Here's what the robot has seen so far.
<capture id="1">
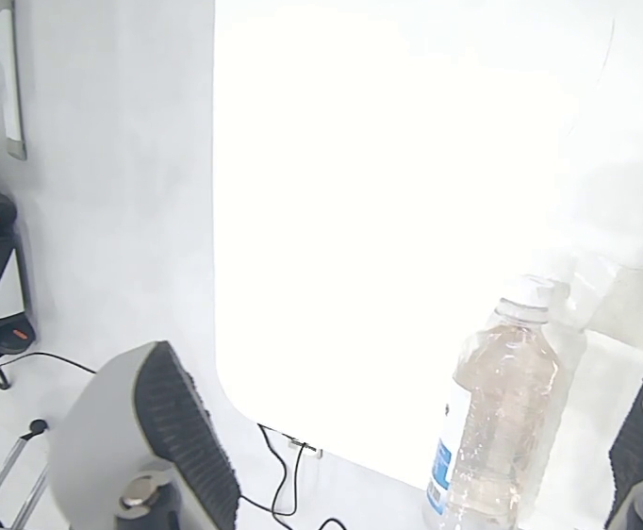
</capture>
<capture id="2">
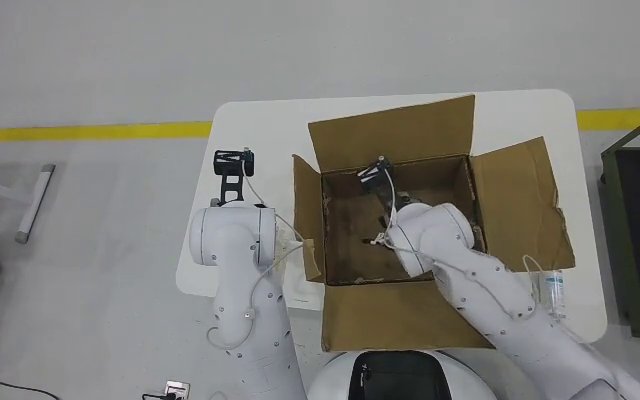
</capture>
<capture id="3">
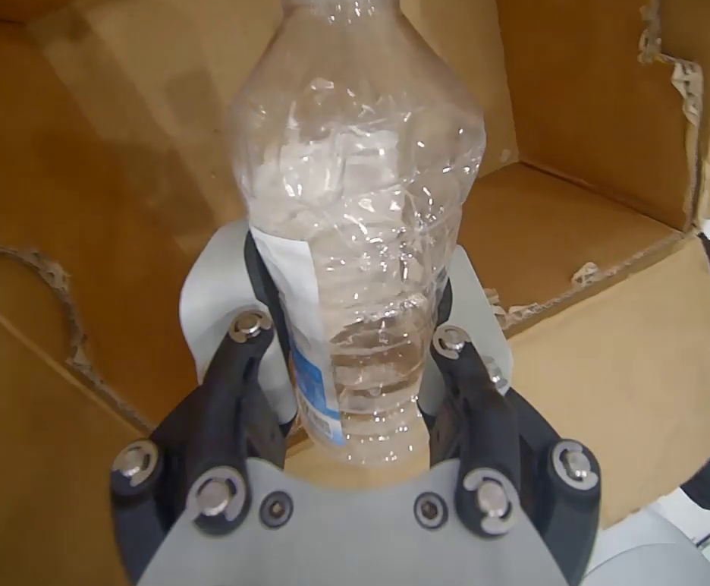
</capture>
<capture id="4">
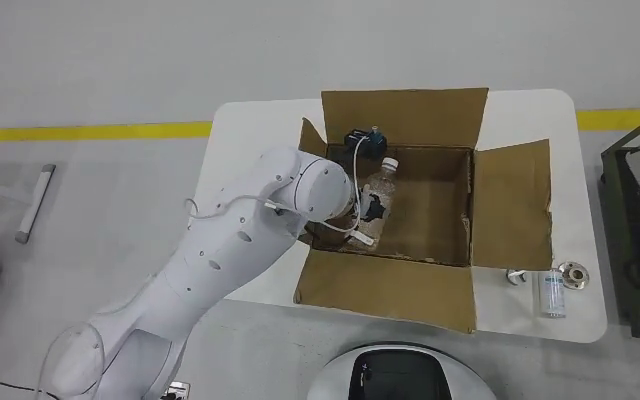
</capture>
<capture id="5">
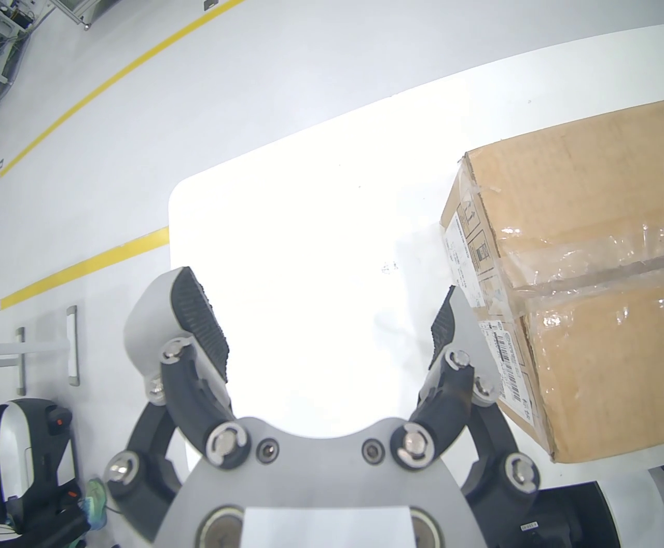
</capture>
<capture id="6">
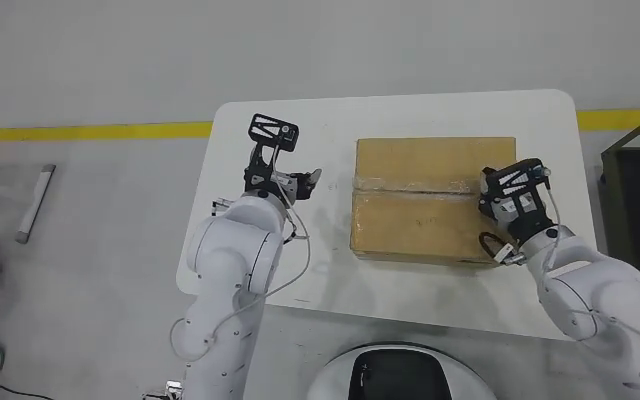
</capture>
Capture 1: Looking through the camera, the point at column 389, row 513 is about 1.055 m away.
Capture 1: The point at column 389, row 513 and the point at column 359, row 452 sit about 0.850 m from each other.
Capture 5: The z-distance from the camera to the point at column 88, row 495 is 1.168 m.
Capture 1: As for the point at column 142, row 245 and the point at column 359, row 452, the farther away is the point at column 142, row 245.
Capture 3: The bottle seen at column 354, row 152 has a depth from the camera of 0.074 m.
